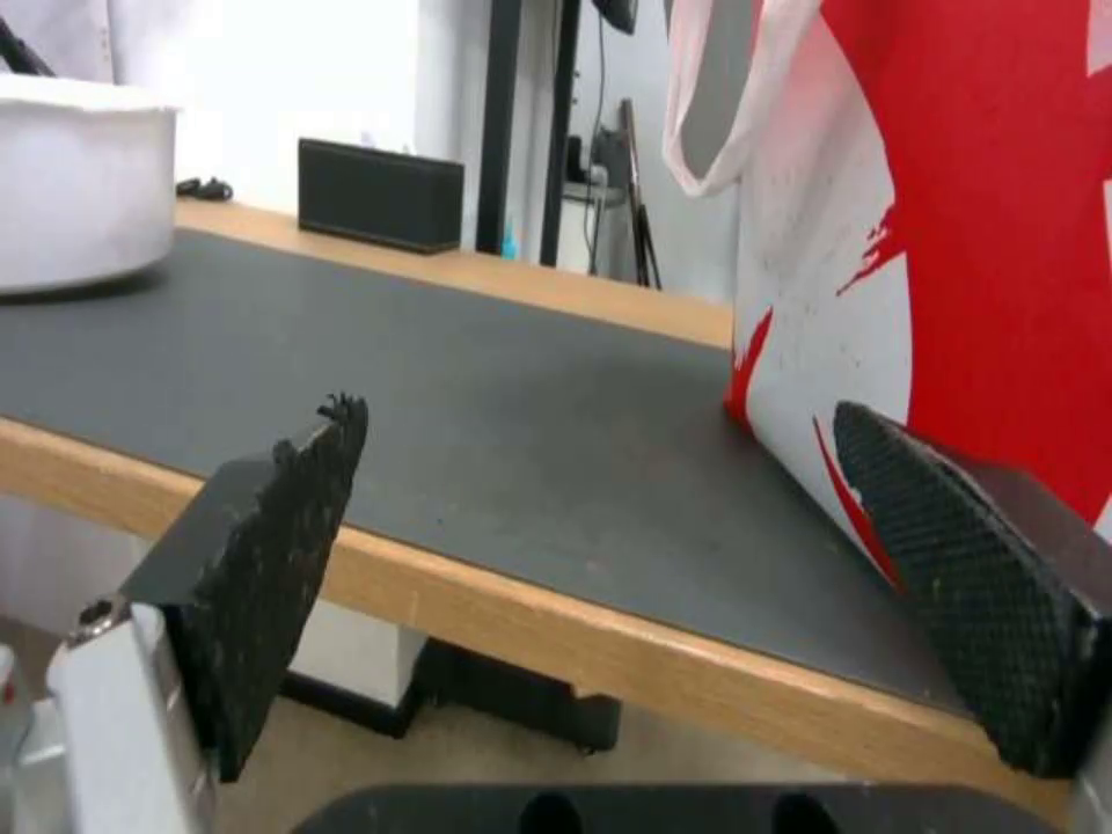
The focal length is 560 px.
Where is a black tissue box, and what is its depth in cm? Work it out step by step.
Pixel: (400, 200)
Opposite edges: (299, 184), (461, 211)
Apparent span = √((461 - 299)² + (211 - 184)²) = 164 px
True span ≈ 22.7 cm
Depth = focal length · true span / apparent span = 560 · 22.7 / 164 = 77.5 cm
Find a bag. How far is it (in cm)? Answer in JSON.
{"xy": [916, 148], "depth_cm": 18.8}
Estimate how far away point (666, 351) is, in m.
0.538
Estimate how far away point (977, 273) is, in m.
0.176
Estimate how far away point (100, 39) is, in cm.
90.6
